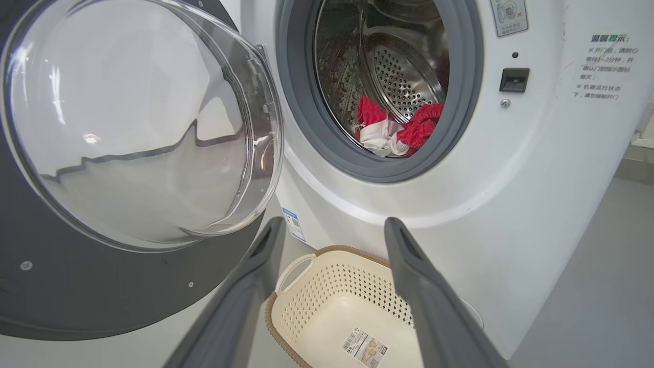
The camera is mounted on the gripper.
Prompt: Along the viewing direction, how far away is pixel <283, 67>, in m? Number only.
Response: 0.443

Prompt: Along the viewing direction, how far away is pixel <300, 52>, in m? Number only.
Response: 0.447

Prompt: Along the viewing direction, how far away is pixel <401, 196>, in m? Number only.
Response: 0.412

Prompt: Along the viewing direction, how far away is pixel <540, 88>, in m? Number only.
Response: 0.219

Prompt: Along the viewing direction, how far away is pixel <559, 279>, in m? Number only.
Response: 0.312

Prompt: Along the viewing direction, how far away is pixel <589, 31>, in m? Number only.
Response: 0.168

